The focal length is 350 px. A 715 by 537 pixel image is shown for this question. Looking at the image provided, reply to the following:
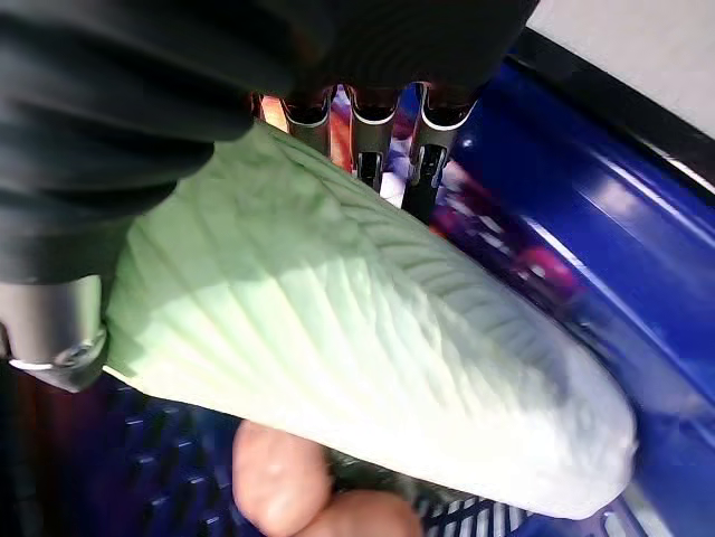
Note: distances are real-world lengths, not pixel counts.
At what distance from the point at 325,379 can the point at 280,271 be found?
33 millimetres

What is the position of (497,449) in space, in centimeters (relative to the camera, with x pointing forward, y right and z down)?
(11.9, 5.2, 5.5)

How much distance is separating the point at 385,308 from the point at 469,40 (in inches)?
2.45

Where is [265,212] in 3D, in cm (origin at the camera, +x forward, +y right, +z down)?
(8.7, -1.8, -1.8)

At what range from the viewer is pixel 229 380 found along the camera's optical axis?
0.09 metres

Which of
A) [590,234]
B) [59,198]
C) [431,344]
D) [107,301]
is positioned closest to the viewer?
[59,198]

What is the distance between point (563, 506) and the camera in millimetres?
133

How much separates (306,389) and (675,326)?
13.0 centimetres

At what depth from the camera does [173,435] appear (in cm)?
25.8

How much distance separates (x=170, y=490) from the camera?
0.23m

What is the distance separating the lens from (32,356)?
76 mm

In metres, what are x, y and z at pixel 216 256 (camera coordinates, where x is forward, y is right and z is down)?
(0.085, -0.030, -0.007)

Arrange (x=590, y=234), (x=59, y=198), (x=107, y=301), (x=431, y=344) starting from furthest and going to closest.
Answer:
(x=590, y=234)
(x=431, y=344)
(x=107, y=301)
(x=59, y=198)

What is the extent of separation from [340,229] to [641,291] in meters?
0.12

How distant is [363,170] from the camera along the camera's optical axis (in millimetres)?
142

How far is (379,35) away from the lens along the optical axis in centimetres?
6.5

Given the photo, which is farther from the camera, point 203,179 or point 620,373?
point 620,373

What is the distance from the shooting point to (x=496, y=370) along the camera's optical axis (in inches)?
4.48

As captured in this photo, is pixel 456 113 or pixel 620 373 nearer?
pixel 456 113

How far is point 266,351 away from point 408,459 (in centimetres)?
6.4

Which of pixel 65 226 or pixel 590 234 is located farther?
pixel 590 234

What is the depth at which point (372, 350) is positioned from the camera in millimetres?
99

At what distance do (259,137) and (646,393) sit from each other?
174 mm
